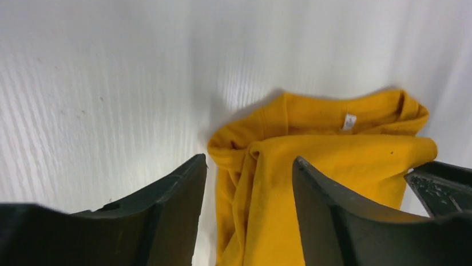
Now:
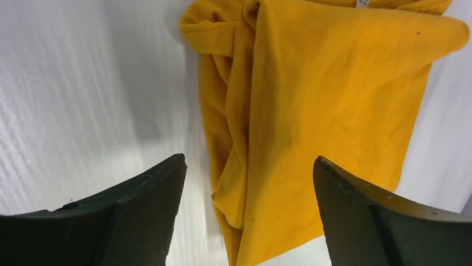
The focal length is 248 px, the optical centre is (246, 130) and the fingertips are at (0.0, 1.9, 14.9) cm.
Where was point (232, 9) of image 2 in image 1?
[245, 138]
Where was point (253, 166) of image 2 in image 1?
[248, 252]
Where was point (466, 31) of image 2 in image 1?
[434, 148]
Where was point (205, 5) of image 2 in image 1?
[226, 133]
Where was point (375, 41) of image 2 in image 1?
[353, 162]
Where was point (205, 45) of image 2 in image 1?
[223, 164]
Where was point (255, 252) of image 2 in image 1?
out of view
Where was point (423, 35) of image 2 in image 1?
[395, 154]
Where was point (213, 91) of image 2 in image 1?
[226, 189]
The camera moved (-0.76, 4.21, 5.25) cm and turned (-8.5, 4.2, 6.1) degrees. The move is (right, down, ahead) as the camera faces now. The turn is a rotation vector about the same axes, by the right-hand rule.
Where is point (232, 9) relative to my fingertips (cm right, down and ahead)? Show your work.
Same point in image 1: (245, 138)
Lens distortion: small
With the camera's turn undone = (245, 138) rotated by (8.5, -4.2, -6.1) degrees = (226, 102)
Disparity in y = 102 - 9 = 93 px
Pixels from centre = 102 - 130 = -28 px
Depth = (focal length * move down - pixels from centre * move ahead) / disparity = (248 * 4.21 - (-28) * 5.25) / 93 = (1044.08 - (-147)) / 93 = 1191.08 / 93 = 12.8 cm
Right of the camera = (x - centre x) * depth / focal length = (232 - 246) * 12.8 / 248 = -0.7 cm
Down from the camera = (y - centre y) * depth / focal length = (9 - 130) * 12.8 / 248 = -6.2 cm
From the fingertips = (right, down, depth) - fingertips = (-0.7, -6.2, 12.8) - (0.0, 1.9, 14.9) = (-0.7, -8.1, -2.1) cm
If I closed now, would that point be between the fingertips? no
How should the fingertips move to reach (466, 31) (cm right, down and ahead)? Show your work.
Same point in image 1: (434, 148)
Lens distortion: small
With the camera's turn undone = (434, 148) rotated by (8.5, -4.2, -6.1) degrees = (407, 93)
Disparity in y = 93 - 31 = 62 px
Pixels from centre = 93 - 130 = -37 px
Depth = (focal length * move down - pixels from centre * move ahead) / disparity = (248 * 4.21 - (-37) * 5.25) / 62 = (1044.08 - (-194.25)) / 62 = 1238.33 / 62 = 20.0 cm
Right of the camera ~ 18.0 cm
Down from the camera ~ -8.1 cm
From the fingertips = (right, down, depth) - fingertips = (18.0, -8.1, 20.0) - (0.0, 1.9, 14.9) = (18.0, -10.0, 5.1) cm
If I closed now, would that point be between the fingertips? no
